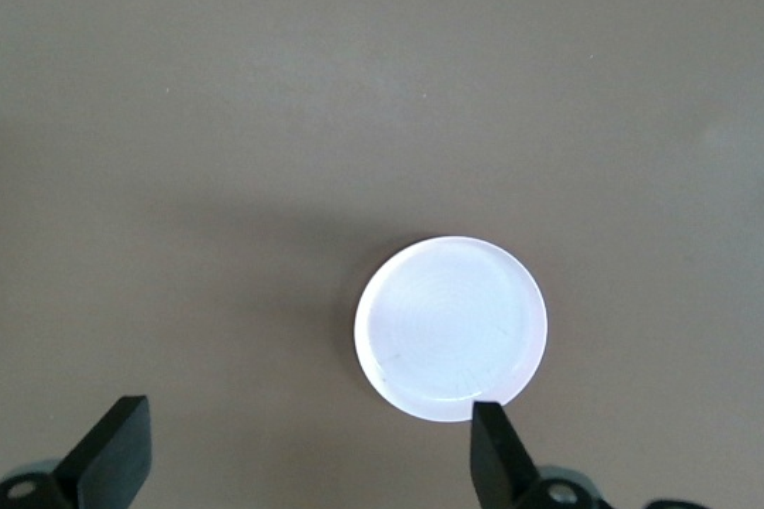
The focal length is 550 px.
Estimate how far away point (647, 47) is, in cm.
51.0
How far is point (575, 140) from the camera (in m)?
0.520
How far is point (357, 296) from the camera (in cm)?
53.8
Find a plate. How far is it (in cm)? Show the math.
Location: (450, 324)
Edge pixels: (355, 328), (546, 328)
Span in pixels = 546 - 355 = 191 px
Actual span ≈ 18.5 cm
Distance from the camera = focal length * actual span / span in pixels = 550 * 18.5 / 191 = 53.3 cm
